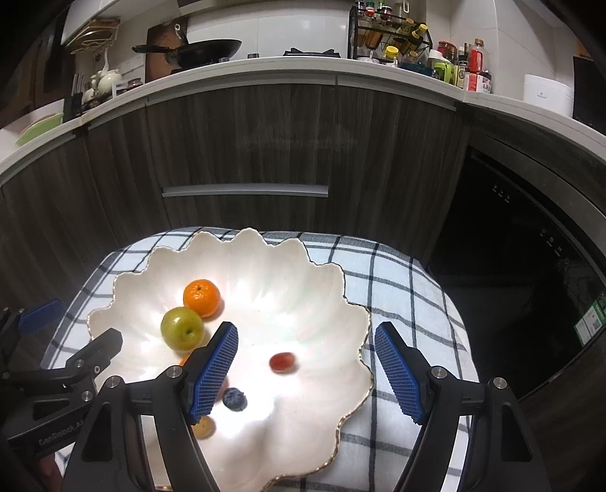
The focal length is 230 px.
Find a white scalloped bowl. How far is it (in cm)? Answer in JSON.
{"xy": [285, 303], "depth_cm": 26.2}
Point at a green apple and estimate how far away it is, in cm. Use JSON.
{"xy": [181, 327], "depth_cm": 19.5}
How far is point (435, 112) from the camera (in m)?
0.486
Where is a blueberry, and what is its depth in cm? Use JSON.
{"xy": [234, 398], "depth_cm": 17.1}
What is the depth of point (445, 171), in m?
0.598
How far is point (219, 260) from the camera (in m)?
0.279
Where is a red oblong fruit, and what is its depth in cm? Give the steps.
Location: (283, 361)
Opposite edges: (269, 366), (295, 357)
Span in pixels = √((295 − 269)² + (366 − 357)²) = 28 px
Actual span ≈ 2.5 cm
Distance from the camera = focal length × actual span ÷ span in pixels = 230 × 2.5 ÷ 28 = 20.5 cm
